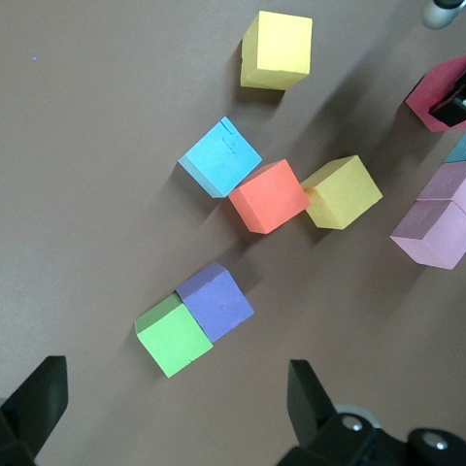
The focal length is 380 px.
left shift needed to align gripper with the green cube at (167,329)? (yes/no)
=> yes
How far off are the gripper fingertips from the orange cube at (269,198)? Give it in centimetres. Digits only.
=> 27.8
Do you need to move left to be aligned with the yellow block at (278,39)? (yes/no)
=> no
